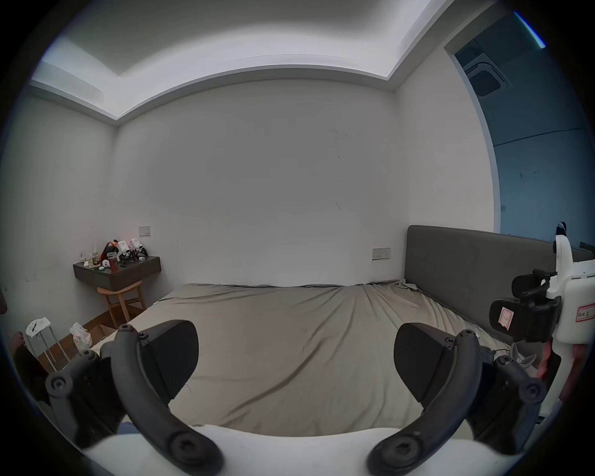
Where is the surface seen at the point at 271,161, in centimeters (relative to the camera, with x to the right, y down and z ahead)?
(-20.1, -59.4, 126.6)

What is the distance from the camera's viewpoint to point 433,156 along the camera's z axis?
96.3 centimetres

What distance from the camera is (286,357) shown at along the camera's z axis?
0.608 m

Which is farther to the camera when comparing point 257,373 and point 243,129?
point 243,129

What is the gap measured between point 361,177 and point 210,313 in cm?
145.1

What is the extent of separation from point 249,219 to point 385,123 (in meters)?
1.470

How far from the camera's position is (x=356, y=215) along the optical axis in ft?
4.382

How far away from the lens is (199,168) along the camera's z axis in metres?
1.244

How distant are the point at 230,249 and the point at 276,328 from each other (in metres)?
0.762

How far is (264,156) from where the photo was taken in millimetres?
1260

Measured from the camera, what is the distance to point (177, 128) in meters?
1.184

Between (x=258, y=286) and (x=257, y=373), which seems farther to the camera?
(x=258, y=286)

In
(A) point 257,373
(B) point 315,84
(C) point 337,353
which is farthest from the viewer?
(B) point 315,84

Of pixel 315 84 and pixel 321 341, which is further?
pixel 315 84

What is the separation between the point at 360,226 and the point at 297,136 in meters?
0.877

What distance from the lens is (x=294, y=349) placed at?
2.156 ft

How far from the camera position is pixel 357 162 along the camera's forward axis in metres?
1.287

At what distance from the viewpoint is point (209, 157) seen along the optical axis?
4.065ft

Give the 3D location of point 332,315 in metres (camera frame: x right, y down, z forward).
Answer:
(0.202, 0.440, 0.942)

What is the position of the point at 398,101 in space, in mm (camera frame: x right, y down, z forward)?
(999, -1365, 1211)

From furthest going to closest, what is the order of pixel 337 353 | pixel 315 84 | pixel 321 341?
pixel 315 84 > pixel 321 341 > pixel 337 353

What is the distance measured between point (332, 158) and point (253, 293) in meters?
1.206

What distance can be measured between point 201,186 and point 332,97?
1.376m
